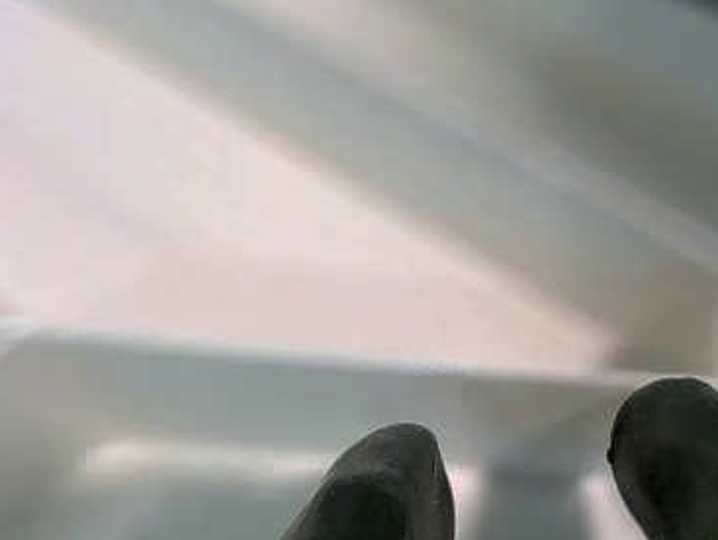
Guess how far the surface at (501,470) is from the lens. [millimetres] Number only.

125

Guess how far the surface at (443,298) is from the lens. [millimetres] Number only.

155

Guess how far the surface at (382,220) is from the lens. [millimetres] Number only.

170

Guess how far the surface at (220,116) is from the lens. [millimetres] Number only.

194

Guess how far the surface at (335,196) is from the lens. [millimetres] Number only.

175

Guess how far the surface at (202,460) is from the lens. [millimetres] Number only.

138

